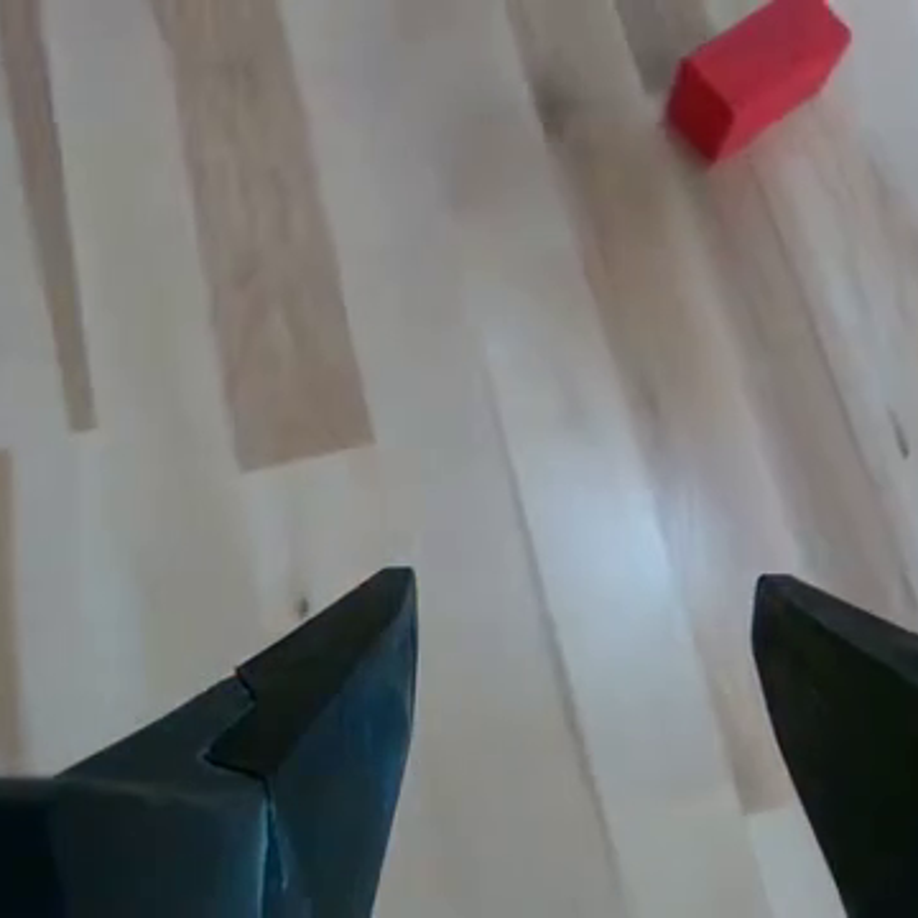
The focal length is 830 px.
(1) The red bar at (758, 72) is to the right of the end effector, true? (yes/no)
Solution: Yes.
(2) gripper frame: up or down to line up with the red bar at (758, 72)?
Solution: Up.
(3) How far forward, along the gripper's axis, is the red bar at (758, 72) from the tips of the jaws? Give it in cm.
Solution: Approximately 22.8 cm.
